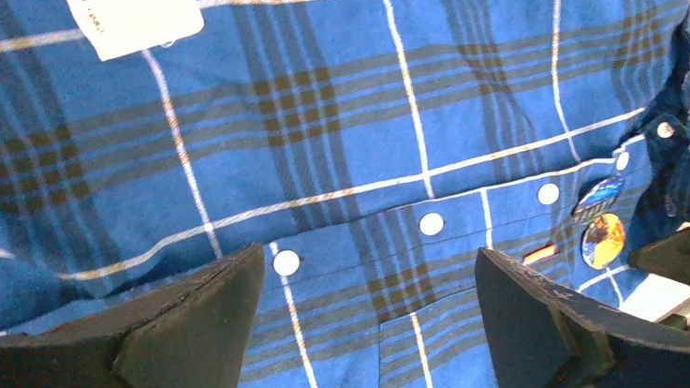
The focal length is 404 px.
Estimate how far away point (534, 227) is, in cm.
25.1
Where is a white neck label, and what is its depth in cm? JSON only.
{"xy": [130, 12], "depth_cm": 17.8}
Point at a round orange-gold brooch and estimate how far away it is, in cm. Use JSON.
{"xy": [603, 240], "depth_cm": 30.5}
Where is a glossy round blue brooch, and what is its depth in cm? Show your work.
Location: (598, 197)
Edge pixels: (574, 223), (621, 176)
Size in the image = √((621 - 574)² + (223 - 176)²) = 66 px
True size ≈ 4.8 cm
Depth = focal length × true size / size in the image = 404 × 4.8 / 66 = 29.4 cm
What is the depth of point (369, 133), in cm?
21.4
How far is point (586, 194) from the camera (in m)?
0.272
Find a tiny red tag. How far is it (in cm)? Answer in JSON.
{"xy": [540, 254], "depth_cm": 25.8}
